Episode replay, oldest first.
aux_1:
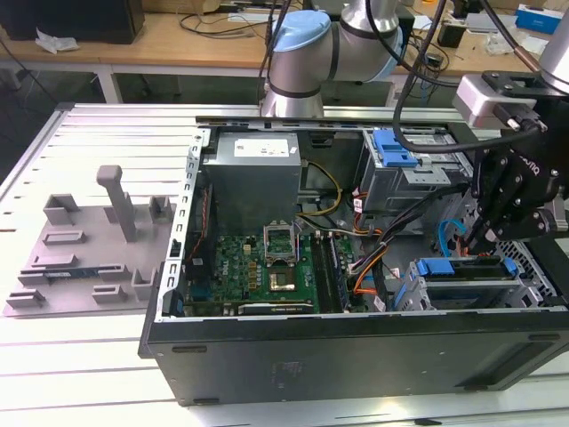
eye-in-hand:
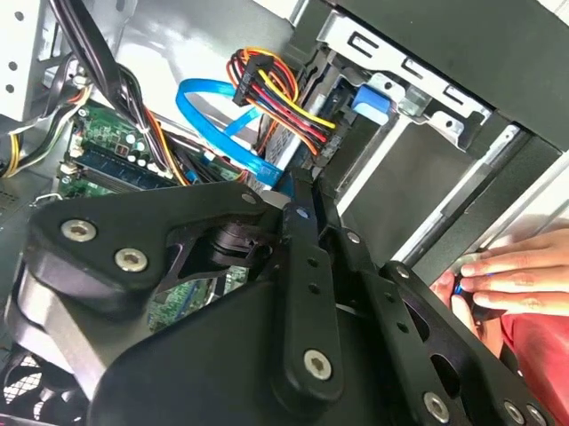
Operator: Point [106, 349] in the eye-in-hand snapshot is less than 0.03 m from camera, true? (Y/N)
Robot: N
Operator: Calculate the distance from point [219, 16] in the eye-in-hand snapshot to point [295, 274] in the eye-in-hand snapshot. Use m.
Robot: 0.263
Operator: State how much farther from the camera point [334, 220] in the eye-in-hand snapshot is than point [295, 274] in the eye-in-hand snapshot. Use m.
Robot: 0.054
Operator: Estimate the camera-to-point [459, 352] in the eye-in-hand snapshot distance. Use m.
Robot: 0.093
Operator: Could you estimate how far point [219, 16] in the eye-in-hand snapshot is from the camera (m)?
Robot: 0.276
